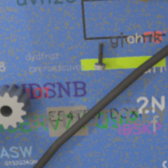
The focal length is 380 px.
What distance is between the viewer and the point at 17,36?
244 mm

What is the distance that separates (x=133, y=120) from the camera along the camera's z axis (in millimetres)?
259

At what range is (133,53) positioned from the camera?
0.243 metres

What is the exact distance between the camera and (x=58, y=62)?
24.9cm

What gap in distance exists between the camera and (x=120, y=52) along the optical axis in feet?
0.798

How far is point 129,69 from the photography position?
0.247 m

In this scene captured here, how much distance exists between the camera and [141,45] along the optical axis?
24.1 cm
